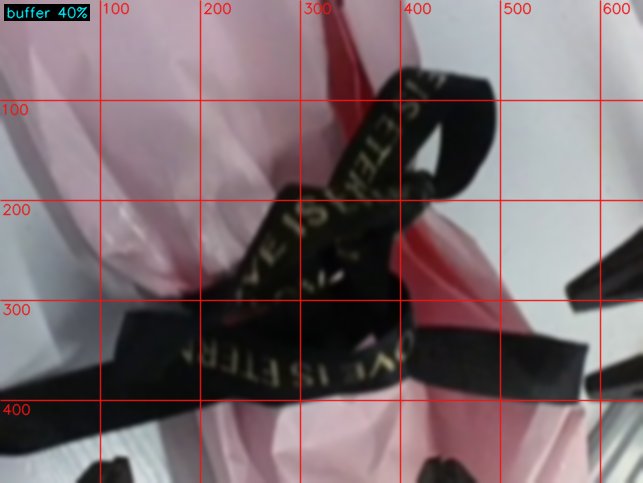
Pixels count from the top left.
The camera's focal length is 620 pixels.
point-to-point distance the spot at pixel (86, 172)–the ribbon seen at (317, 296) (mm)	89
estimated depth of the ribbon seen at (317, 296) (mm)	199
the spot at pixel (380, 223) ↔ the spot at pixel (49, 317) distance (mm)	124
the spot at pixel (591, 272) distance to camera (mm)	212
